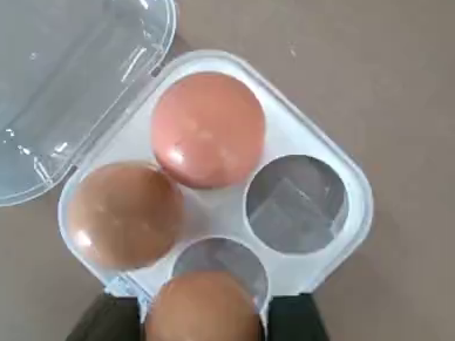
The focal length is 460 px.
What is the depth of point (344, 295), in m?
0.216
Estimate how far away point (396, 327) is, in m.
0.217
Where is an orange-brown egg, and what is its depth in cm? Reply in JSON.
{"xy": [126, 211], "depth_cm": 15.9}
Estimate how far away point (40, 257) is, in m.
0.221
